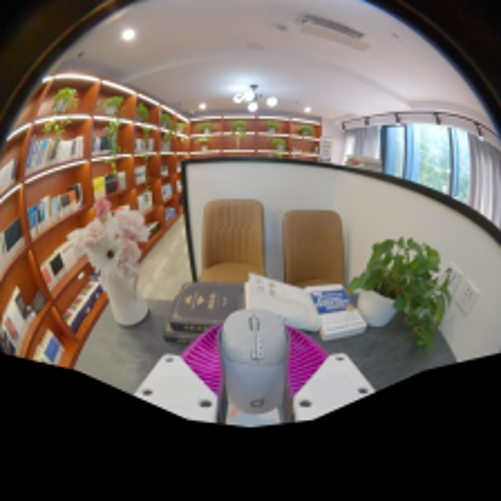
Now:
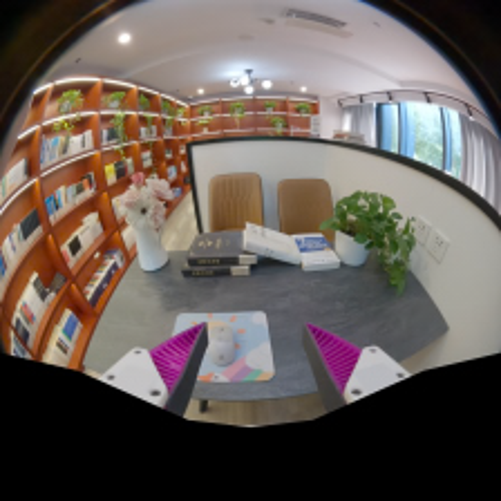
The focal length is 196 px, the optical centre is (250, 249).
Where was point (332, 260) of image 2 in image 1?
[357, 324]
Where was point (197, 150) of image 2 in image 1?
[193, 171]
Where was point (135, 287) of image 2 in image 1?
[107, 345]
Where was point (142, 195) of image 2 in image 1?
[107, 234]
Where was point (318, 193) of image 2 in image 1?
[328, 227]
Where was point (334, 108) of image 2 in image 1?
[337, 131]
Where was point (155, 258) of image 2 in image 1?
[130, 310]
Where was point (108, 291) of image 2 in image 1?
[91, 319]
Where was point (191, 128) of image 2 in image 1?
[190, 145]
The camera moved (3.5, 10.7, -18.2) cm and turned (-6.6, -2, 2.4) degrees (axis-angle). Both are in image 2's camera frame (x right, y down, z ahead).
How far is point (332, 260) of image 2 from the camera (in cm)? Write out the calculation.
Same point in image 1: (357, 324)
Lens distortion: too large to triangulate
Depth by eye ≈ 65.6 cm
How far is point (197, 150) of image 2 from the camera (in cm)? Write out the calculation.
Same point in image 1: (193, 171)
Lens distortion: too large to triangulate
Depth by eye ≈ 139.6 cm
